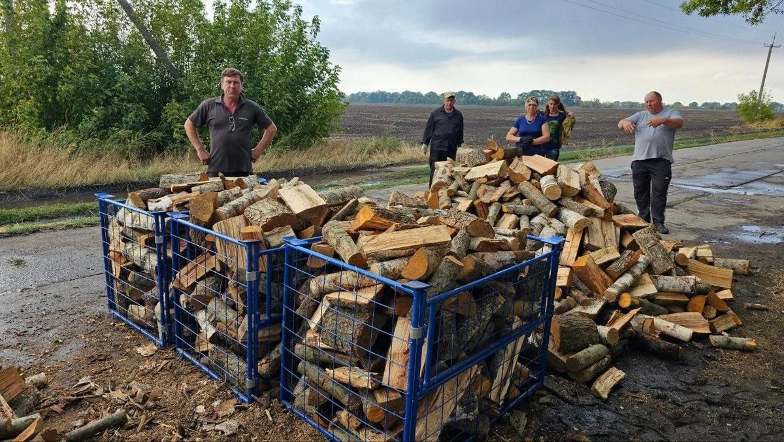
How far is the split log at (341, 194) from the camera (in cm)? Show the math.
Edges: (323, 199), (363, 191)
Physical span ≈ 28.4 cm
Span in the image = √((363 - 323)² + (199 - 191)²) = 41 px
Focal length ≈ 500 px
Depth = focal length · physical span / span in the image = 500 · 28.4 / 41 = 346.3 cm
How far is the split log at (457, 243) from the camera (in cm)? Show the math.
Edges: (465, 231), (456, 257)
Physical span ≈ 16.3 cm
Span in the image = √((465 - 456)² + (257 - 231)²) = 28 px
Depth = focal length · physical span / span in the image = 500 · 16.3 / 28 = 291.1 cm
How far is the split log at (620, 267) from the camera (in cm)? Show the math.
Edges: (609, 277), (638, 250)
Physical span ≈ 36.6 cm
Span in the image = √((638 - 609)² + (277 - 250)²) = 40 px
Depth = focal length · physical span / span in the image = 500 · 36.6 / 40 = 457.5 cm
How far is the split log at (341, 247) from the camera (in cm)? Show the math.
Edges: (330, 220), (362, 268)
Physical span ≈ 30.5 cm
Span in the image = √((362 - 330)² + (268 - 220)²) = 58 px
Depth = focal length · physical span / span in the image = 500 · 30.5 / 58 = 262.9 cm
